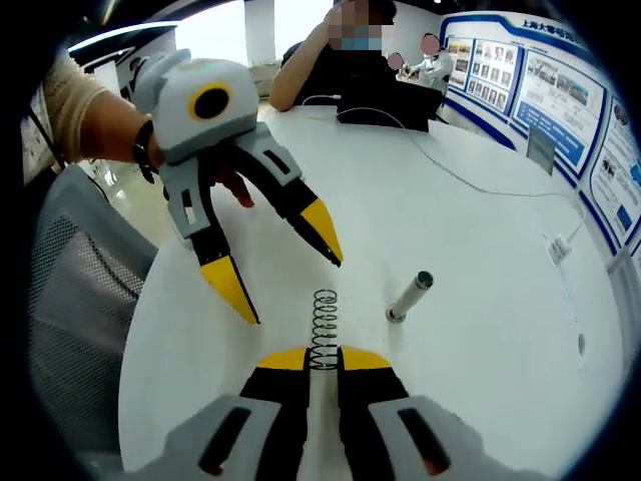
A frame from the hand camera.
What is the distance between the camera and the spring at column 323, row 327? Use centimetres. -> I'd say 15.2 cm.
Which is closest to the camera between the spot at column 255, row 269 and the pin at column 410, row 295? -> It's the pin at column 410, row 295.
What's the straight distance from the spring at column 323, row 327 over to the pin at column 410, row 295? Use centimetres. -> They're about 6.9 cm apart.
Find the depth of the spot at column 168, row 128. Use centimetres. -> The camera is 8.1 cm from the spot at column 168, row 128.
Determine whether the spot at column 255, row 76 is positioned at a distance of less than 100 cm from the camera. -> No
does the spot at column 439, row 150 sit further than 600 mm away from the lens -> No
